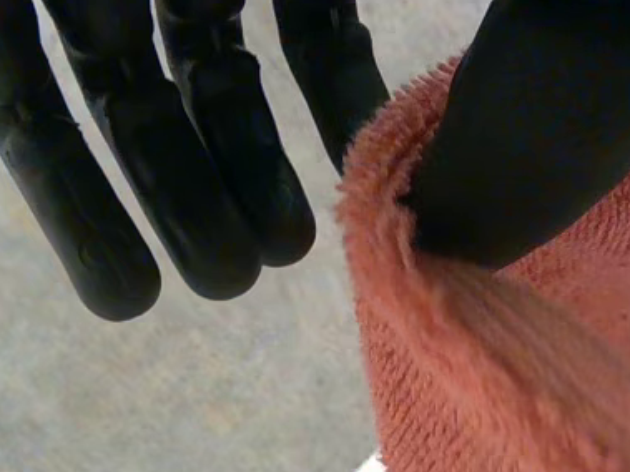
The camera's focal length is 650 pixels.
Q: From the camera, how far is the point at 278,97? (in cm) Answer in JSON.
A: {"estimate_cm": 70.7}
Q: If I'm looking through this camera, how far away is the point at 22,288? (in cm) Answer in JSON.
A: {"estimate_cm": 64.7}
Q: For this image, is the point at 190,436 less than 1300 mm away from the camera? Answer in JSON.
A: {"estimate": true}
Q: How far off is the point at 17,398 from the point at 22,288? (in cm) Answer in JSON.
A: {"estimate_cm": 11.3}
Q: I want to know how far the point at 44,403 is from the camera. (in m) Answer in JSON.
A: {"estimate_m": 0.646}
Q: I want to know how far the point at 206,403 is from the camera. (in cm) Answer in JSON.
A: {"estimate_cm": 67.7}
